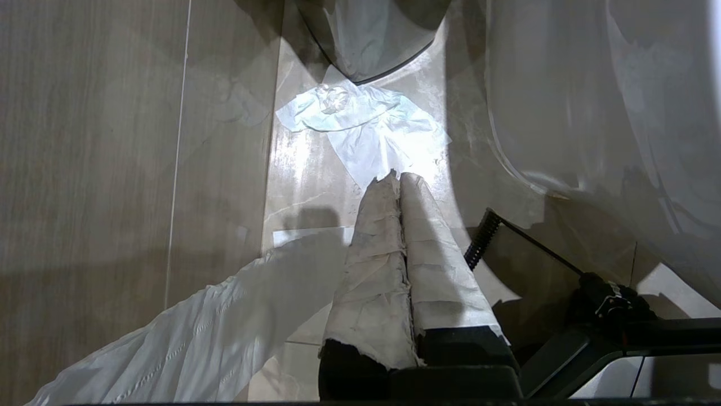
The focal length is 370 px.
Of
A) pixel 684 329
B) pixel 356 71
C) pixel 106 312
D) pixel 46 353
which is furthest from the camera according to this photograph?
pixel 356 71

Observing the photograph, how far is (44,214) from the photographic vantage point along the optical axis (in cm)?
19.6

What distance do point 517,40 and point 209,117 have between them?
41.7 centimetres

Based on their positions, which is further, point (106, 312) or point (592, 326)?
point (592, 326)

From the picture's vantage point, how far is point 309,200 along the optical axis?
0.59m

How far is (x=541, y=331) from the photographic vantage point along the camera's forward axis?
606 mm

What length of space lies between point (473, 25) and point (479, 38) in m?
0.02

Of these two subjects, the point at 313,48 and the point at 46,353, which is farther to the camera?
the point at 313,48

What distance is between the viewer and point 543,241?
0.60m

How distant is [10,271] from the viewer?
7.18 inches

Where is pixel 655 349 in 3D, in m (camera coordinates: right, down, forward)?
(0.291, 0.138, 0.355)

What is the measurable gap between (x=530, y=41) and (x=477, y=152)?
18.5 centimetres

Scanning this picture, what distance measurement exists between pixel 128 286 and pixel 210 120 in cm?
18.2

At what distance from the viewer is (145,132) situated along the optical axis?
27.3 cm

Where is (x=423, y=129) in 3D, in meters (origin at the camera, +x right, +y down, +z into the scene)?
(0.101, -0.130, 0.593)

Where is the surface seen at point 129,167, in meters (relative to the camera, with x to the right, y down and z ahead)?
(-0.168, -0.031, 0.263)

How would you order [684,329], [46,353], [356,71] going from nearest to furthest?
1. [46,353]
2. [684,329]
3. [356,71]

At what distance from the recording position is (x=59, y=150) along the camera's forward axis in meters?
0.20

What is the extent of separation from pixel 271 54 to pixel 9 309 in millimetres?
465

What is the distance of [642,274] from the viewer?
593 millimetres

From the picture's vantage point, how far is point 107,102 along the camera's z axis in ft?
0.76

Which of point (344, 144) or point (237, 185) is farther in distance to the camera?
point (344, 144)

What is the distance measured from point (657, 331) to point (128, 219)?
20.32 inches
